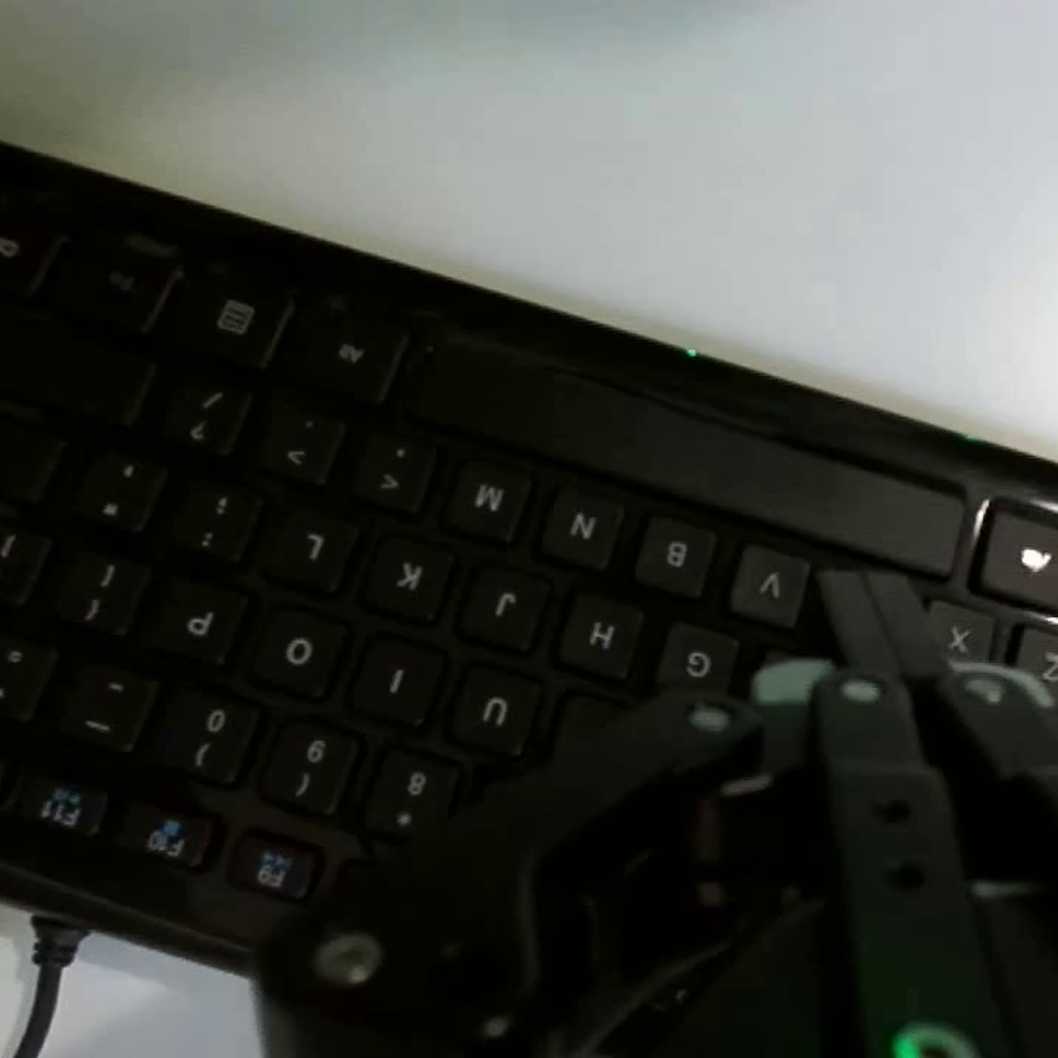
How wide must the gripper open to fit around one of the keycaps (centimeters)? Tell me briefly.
Somewhere near 1.4 cm.
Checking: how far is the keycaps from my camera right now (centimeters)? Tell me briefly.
Roughly 20.4 cm.
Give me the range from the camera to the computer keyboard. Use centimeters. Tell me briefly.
Around 20.4 cm.
